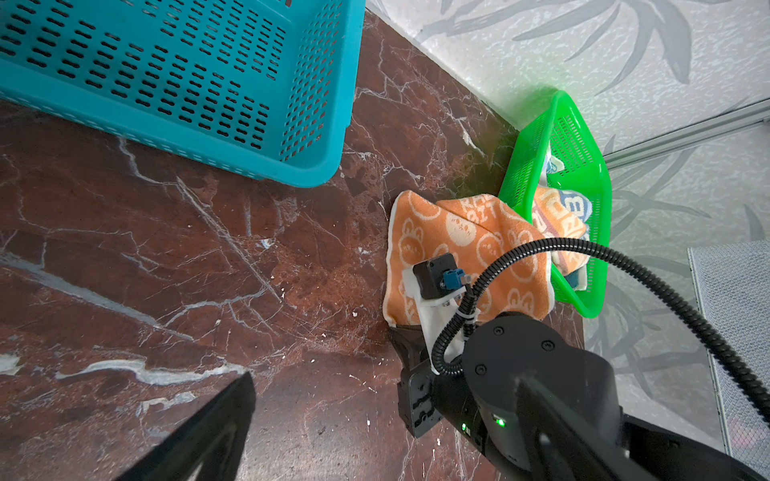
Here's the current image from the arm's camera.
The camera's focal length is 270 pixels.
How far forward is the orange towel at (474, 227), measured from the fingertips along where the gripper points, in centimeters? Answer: I'd say 26.5 centimeters.
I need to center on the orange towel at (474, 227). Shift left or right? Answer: Pretty sure it's right.
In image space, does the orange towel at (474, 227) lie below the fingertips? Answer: No.
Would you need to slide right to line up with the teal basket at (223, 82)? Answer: No
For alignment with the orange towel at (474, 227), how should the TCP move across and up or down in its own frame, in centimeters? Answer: Go 12.4 centimeters to the right and 6.0 centimeters down.
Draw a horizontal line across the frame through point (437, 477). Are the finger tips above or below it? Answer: In the frame, the finger tips are above point (437, 477).
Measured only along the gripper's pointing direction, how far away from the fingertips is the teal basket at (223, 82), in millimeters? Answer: Roughly 249 millimeters.
